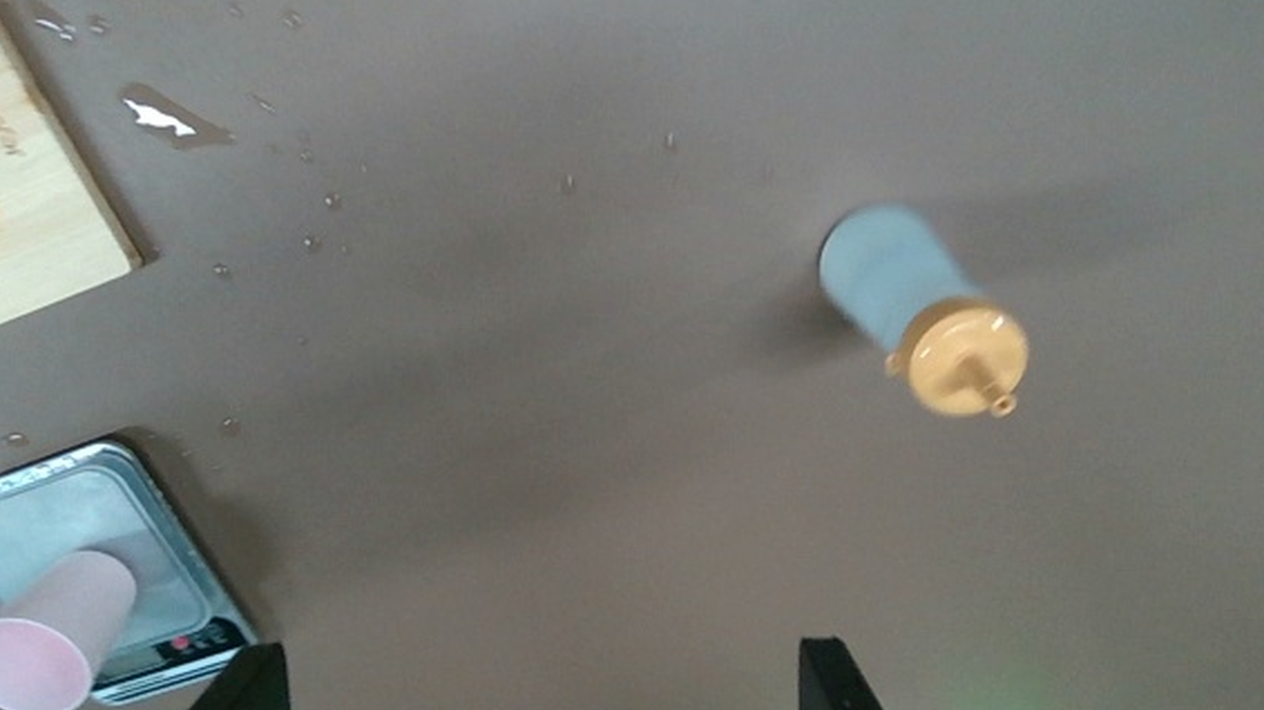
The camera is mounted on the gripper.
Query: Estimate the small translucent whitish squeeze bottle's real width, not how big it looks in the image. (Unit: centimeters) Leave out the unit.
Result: 5.5
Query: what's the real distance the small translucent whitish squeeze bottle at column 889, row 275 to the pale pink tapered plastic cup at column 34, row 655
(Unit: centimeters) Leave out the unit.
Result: 54.4
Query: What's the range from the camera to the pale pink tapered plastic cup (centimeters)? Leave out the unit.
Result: 51.1
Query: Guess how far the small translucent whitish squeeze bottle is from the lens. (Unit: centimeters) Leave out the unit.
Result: 46.6
